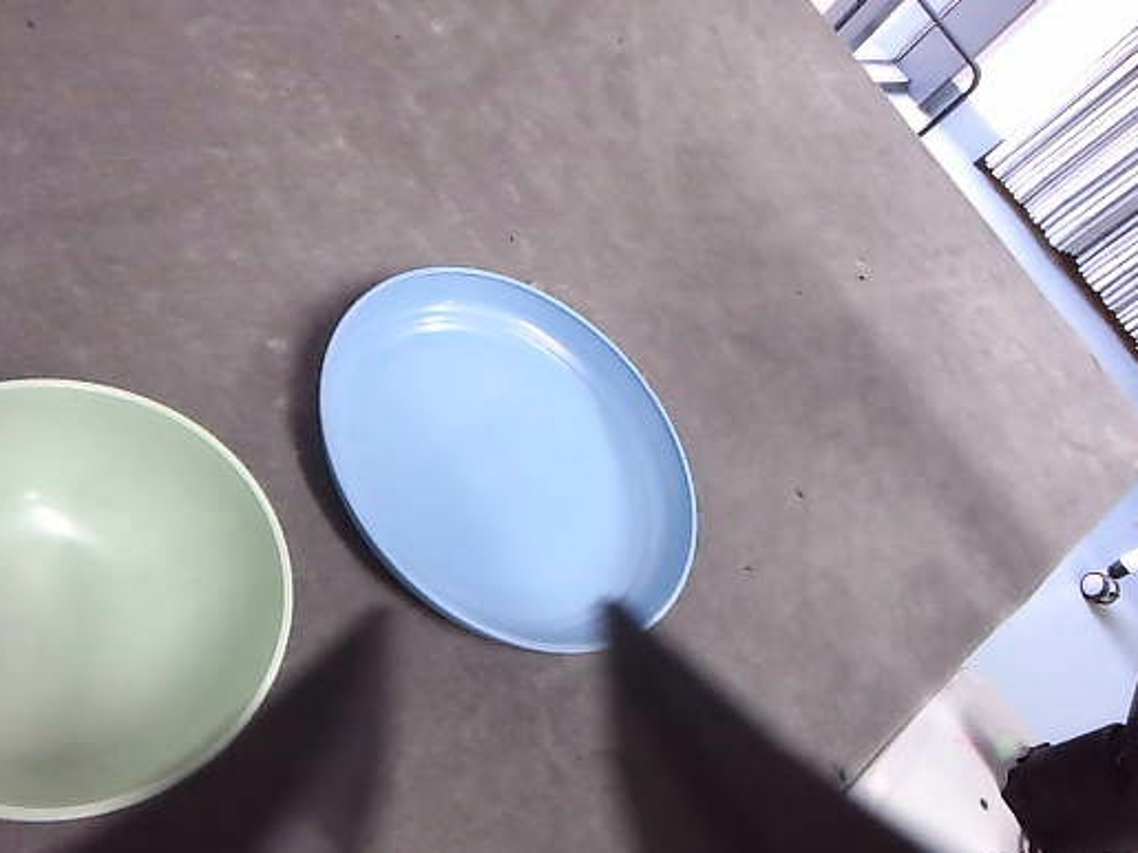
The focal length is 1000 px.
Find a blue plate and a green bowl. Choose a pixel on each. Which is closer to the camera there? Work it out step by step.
Blue plate: pixel (507, 456), depth: about 47.8 cm
Green bowl: pixel (45, 582), depth: about 34.7 cm
Compare the depths: 34.7 < 47.8
Closer to the camera: green bowl
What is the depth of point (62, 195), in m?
0.436
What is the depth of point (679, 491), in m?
0.501
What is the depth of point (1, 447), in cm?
33.1
